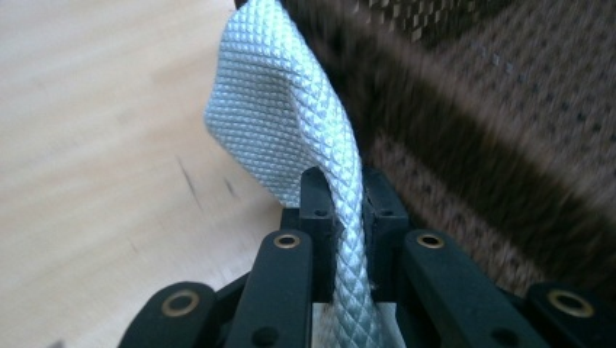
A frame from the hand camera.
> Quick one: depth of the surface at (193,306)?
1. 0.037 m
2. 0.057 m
2
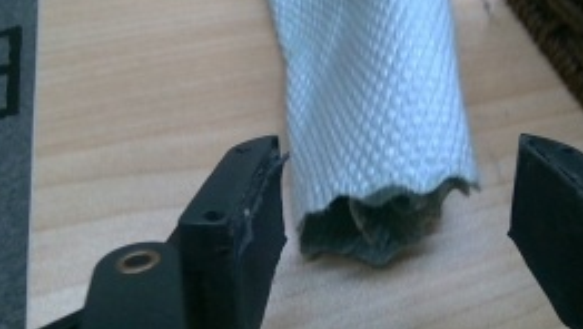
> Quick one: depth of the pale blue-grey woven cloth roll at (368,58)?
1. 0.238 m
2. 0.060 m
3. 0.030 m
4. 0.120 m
4
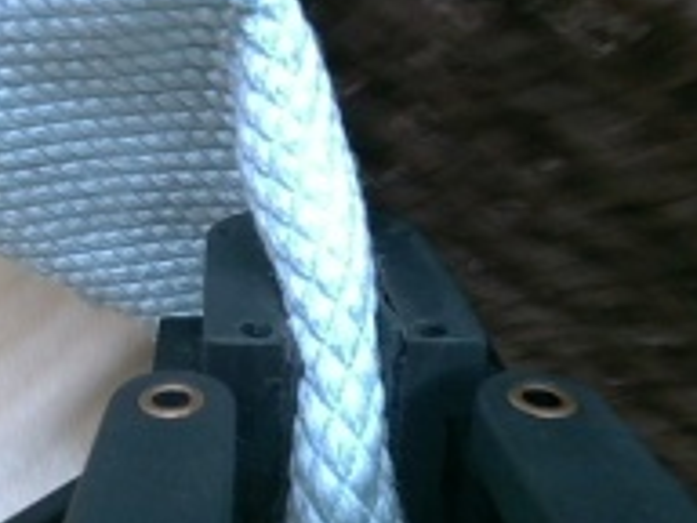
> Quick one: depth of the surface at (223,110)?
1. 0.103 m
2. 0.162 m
1
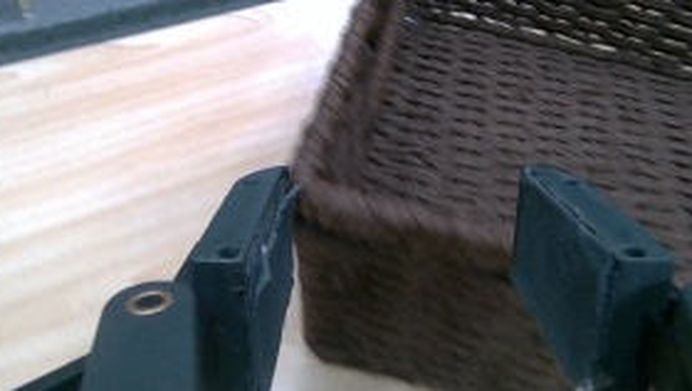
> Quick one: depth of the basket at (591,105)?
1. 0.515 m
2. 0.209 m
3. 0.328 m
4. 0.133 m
3
